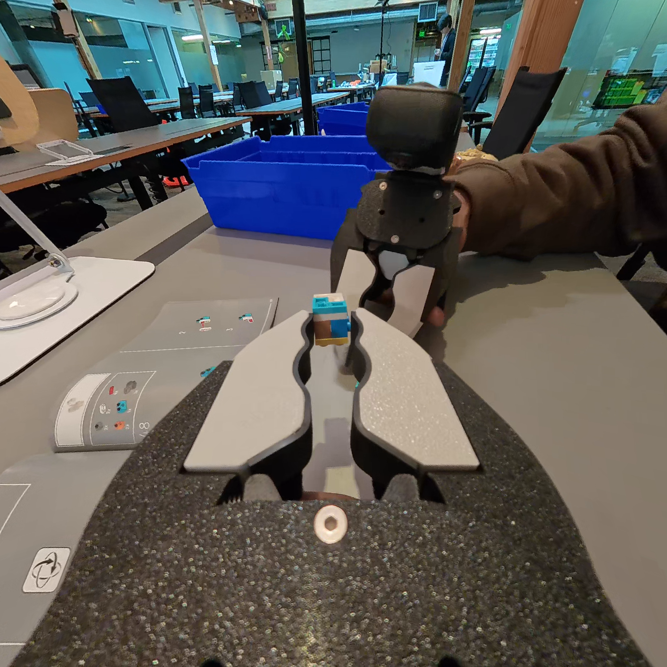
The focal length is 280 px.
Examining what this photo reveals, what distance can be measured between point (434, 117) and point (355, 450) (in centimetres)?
14.4

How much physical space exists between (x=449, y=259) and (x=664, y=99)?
1.057ft

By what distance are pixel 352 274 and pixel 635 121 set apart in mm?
346

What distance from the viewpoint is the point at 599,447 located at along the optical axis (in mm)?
179

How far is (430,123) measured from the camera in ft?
0.417

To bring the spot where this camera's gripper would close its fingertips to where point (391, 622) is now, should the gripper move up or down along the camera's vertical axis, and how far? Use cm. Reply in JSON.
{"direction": "down", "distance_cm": 5.0}

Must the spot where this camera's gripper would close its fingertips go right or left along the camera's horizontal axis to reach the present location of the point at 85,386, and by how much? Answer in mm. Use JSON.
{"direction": "left", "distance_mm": 172}

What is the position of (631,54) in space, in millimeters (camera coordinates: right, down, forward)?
(3028, -2844, 2848)

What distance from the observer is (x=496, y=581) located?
4.3 centimetres

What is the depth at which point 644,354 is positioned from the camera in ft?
0.767

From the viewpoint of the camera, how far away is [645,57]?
9.073 feet

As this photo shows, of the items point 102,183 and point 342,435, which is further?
point 102,183

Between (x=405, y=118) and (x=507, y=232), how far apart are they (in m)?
0.235

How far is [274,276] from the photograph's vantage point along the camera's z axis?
354mm

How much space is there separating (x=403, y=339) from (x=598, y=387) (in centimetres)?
20.8

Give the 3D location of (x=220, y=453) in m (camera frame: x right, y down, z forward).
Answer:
(-0.027, 0.028, 0.066)

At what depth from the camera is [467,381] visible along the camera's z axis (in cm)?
22.2

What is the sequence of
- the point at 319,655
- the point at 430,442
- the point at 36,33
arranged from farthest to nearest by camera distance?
the point at 36,33 > the point at 430,442 > the point at 319,655

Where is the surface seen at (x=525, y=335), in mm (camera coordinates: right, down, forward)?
(176, 2, 257)

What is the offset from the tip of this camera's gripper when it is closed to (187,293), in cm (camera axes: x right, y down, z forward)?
(-17.4, -3.8, 19.0)

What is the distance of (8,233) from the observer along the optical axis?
146.0 cm

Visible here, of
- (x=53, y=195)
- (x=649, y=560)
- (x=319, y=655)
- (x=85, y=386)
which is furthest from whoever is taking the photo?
(x=53, y=195)

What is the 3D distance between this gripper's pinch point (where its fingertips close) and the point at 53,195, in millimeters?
1966

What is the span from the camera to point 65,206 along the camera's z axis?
5.584 ft

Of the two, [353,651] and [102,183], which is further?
[102,183]

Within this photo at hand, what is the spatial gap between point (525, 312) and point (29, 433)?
432 mm

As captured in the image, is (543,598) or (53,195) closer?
(543,598)
